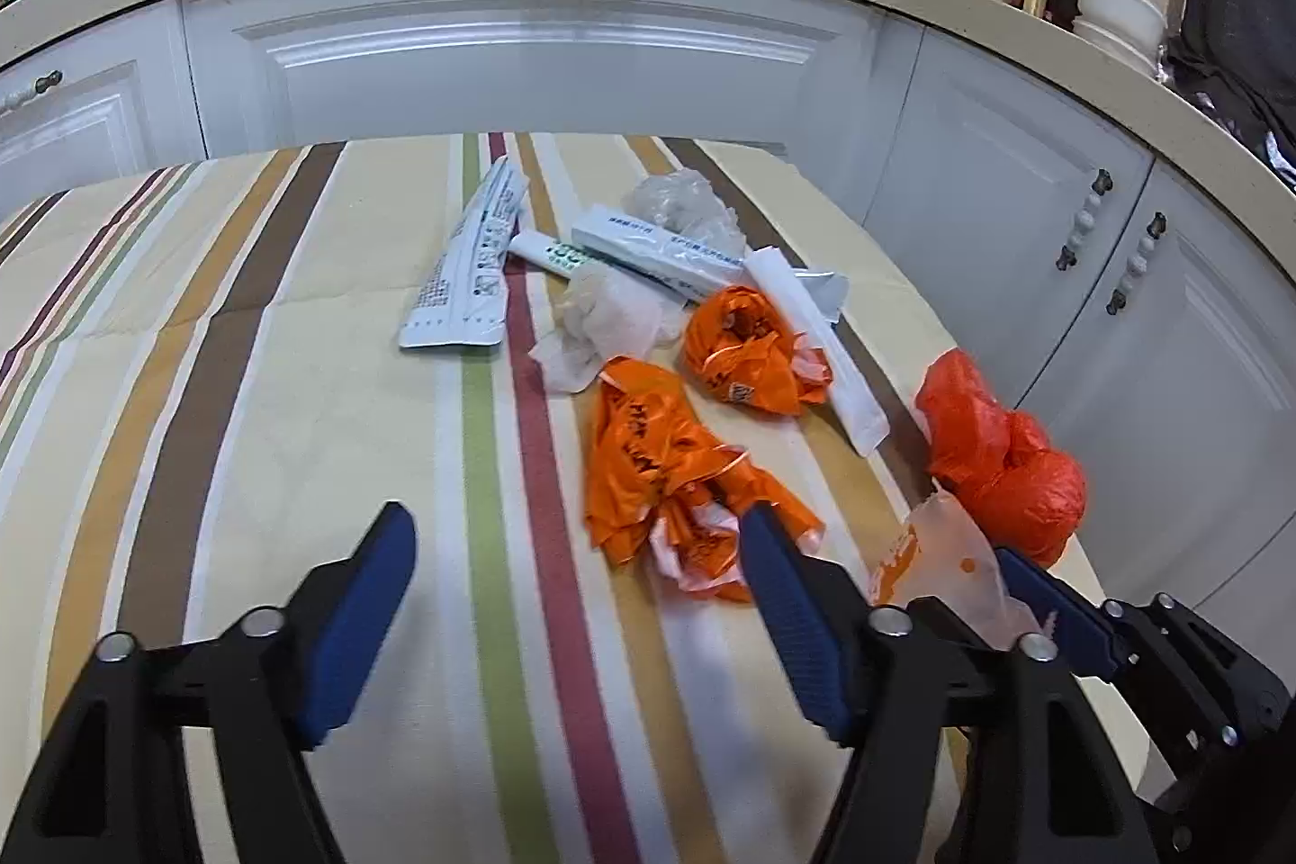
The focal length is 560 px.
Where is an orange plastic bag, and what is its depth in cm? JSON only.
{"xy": [740, 347], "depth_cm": 20.1}
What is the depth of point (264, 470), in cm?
17.3
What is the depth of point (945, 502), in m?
0.124
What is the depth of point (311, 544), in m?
0.155
